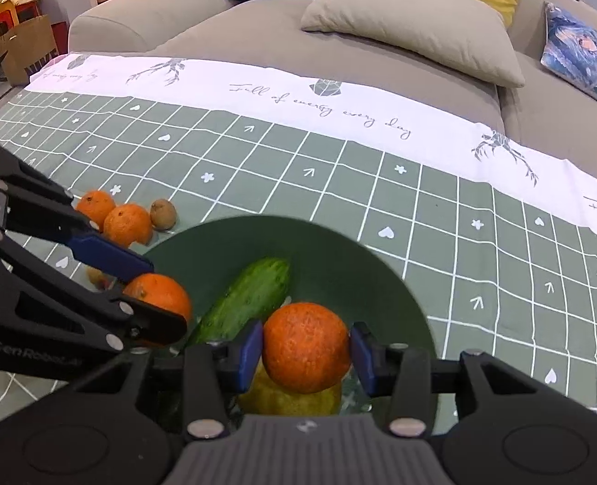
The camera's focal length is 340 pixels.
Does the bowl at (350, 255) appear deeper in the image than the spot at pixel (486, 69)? No.
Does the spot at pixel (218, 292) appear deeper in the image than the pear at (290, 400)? Yes.
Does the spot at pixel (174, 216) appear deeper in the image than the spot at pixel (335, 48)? No.
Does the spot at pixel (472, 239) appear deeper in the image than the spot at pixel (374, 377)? Yes.
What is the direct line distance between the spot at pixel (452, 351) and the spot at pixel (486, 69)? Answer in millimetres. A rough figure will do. 526 mm.
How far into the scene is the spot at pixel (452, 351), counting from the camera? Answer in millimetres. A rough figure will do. 248 mm.
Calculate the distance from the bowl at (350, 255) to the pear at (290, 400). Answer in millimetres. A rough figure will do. 100 mm.
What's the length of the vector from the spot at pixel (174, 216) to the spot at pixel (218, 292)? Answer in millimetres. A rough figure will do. 106 mm.
